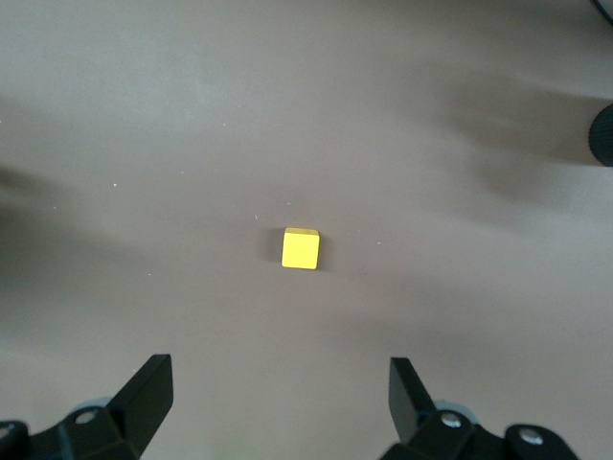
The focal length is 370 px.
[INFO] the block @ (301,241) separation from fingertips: 36.2 cm
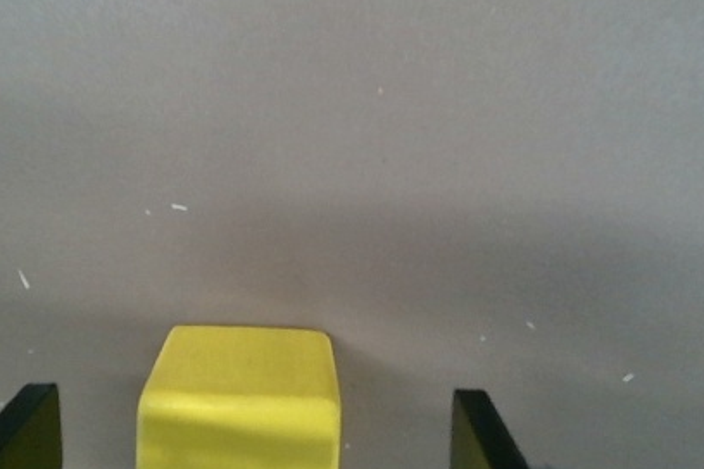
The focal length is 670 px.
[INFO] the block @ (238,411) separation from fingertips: 0.6 cm
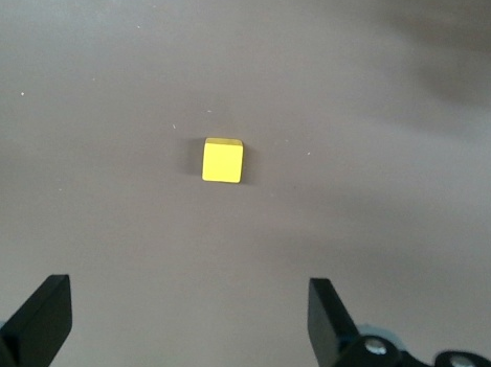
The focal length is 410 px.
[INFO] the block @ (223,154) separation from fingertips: 36.2 cm
